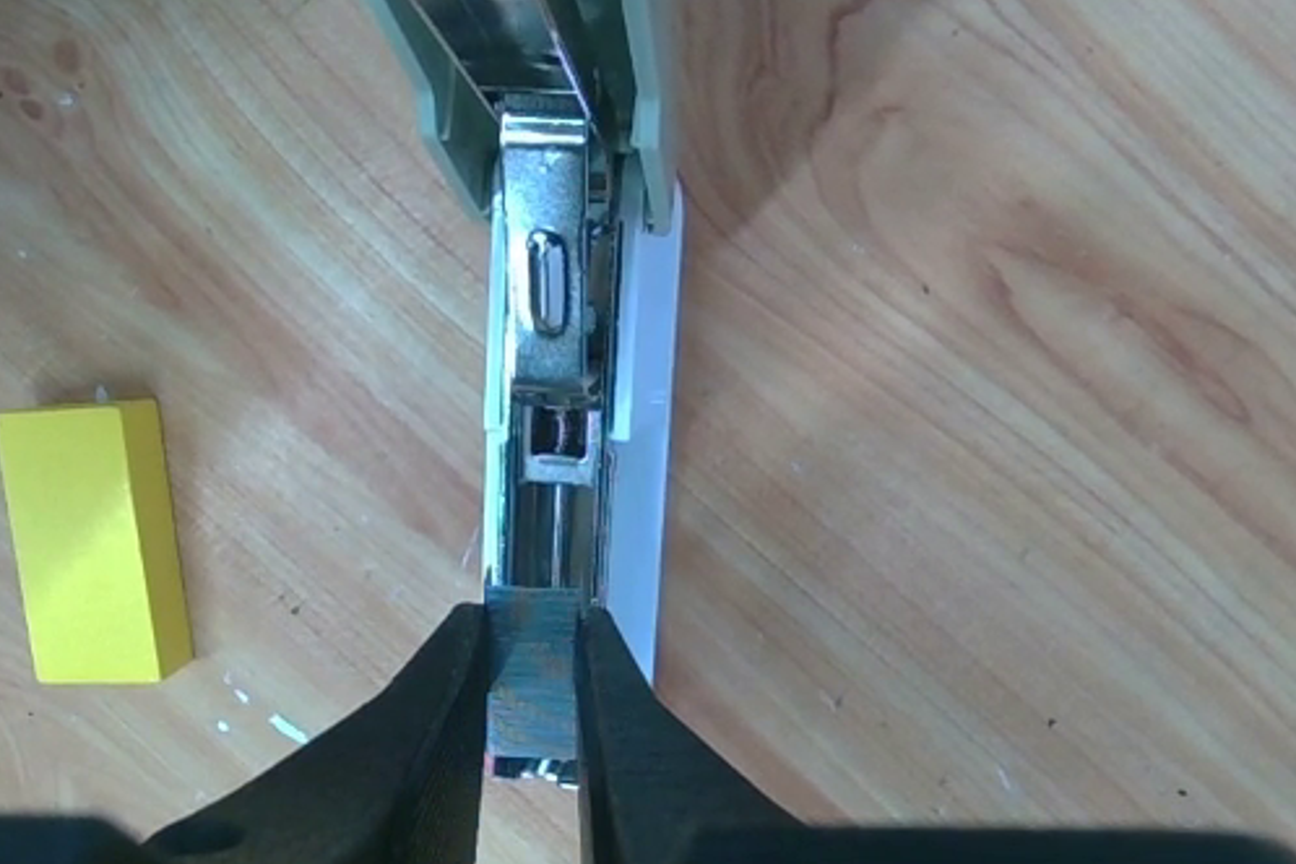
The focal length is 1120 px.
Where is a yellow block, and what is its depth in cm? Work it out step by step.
Pixel: (79, 451)
Endpoints: (75, 408), (114, 684)
Size in pixels = sqrt((114 - 75)**2 + (684 - 408)**2) = 279 px
True size ~ 5.0 cm
Distance = focal length * true size / size in pixels = 1120 * 5.0 / 279 = 20.1 cm
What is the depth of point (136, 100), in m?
0.190
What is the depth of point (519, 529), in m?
0.148
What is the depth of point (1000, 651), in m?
0.186
